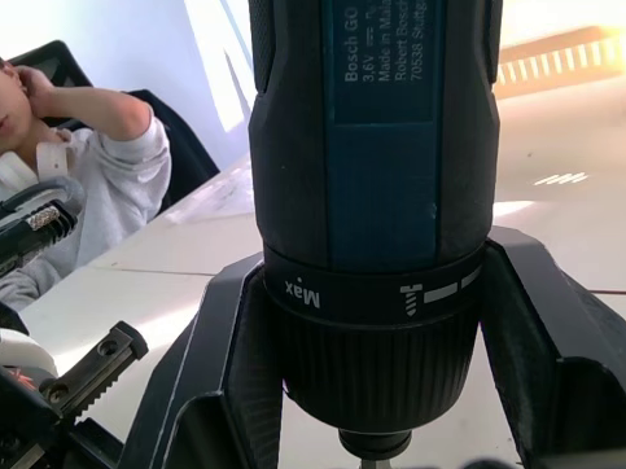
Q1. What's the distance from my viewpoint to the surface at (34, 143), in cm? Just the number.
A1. 90.1

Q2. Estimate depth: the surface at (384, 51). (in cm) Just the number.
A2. 6.1

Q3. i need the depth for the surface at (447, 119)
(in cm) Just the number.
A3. 6.4

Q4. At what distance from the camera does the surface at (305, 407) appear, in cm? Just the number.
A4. 9.2

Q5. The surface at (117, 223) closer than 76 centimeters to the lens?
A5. No.

